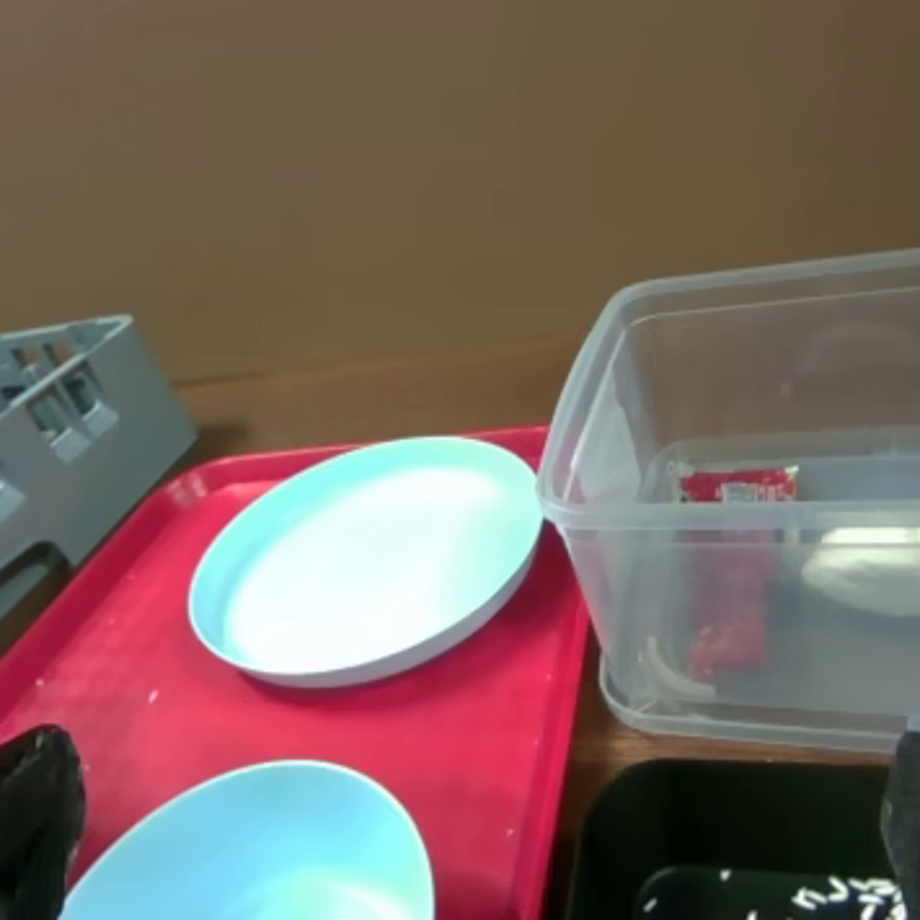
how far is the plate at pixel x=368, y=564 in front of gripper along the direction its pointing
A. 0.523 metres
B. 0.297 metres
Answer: B
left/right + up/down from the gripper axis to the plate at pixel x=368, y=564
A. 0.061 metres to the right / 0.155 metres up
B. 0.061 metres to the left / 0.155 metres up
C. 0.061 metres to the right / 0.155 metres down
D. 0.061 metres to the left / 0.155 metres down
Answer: D
